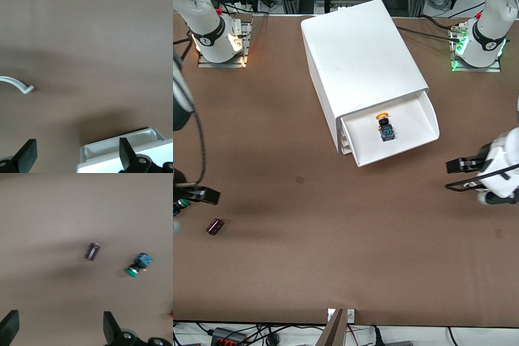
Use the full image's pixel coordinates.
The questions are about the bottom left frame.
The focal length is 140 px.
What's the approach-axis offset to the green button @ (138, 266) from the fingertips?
0.280 meters

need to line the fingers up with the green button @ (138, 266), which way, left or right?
Right

